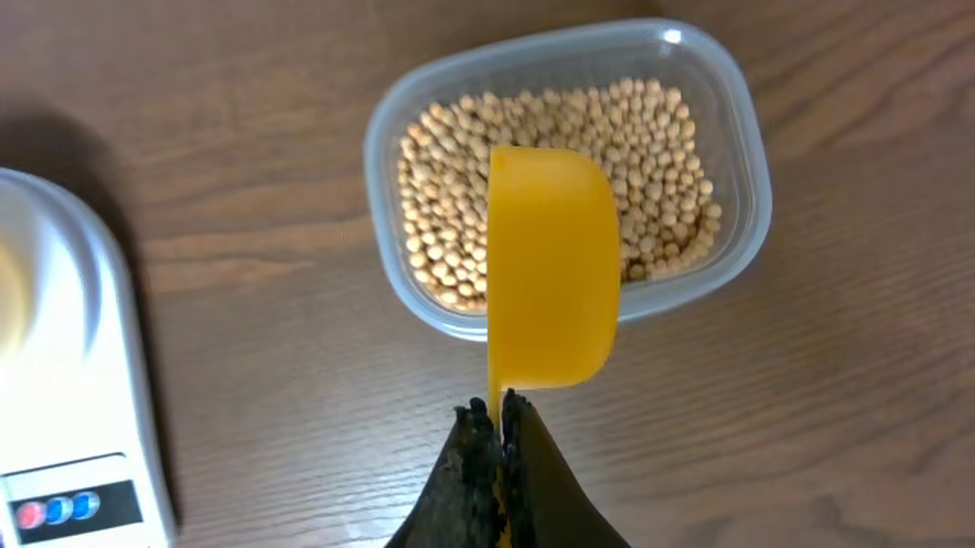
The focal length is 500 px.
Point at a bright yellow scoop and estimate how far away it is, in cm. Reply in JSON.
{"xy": [553, 229], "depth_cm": 10.3}
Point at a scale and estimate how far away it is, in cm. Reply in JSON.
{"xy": [83, 486], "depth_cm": 25.1}
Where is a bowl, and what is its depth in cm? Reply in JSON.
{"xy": [637, 47], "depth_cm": 20.7}
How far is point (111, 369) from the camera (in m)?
0.25
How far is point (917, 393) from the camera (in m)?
0.26
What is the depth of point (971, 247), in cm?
26.7
